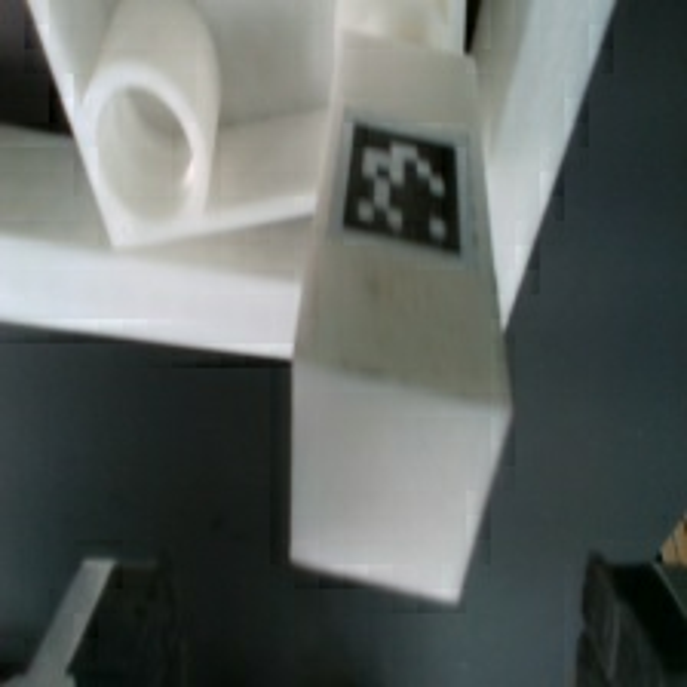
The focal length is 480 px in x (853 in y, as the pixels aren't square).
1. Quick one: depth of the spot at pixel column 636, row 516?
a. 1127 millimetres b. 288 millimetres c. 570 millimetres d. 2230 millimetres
b.
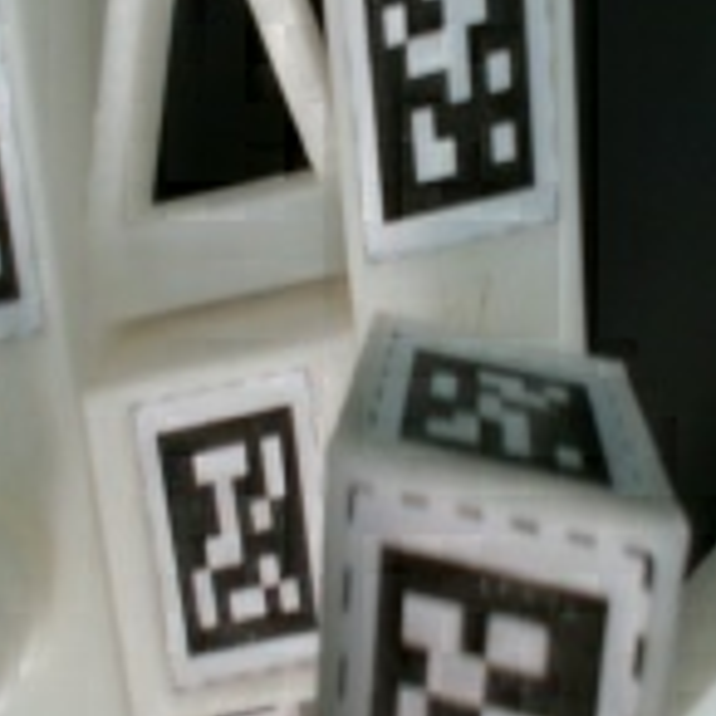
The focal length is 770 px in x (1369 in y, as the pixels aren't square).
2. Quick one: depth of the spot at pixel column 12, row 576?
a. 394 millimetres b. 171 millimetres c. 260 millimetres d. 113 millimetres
d.
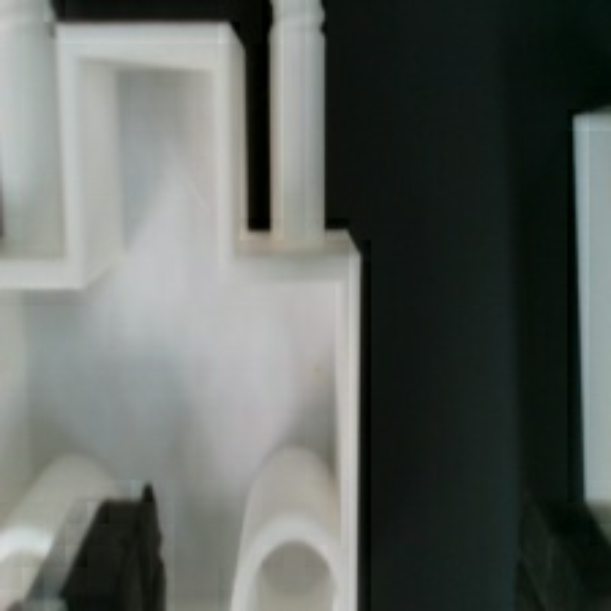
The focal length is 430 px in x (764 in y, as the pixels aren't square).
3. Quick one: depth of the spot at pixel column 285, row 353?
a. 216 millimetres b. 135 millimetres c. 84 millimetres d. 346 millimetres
b.
